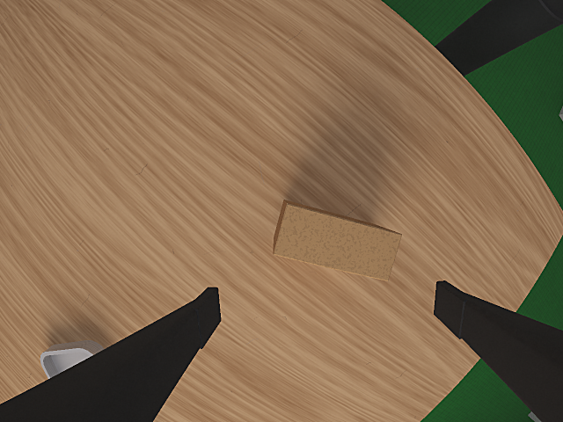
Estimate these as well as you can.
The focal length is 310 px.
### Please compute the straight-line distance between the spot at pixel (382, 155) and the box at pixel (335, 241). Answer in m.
~0.11 meters.

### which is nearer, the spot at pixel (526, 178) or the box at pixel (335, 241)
The box at pixel (335, 241).

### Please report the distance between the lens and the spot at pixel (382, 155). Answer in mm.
~258 millimeters.

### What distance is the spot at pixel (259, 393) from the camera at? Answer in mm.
~272 millimeters.

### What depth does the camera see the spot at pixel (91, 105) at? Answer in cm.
~25 centimeters.

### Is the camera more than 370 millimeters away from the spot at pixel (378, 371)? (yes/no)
No.

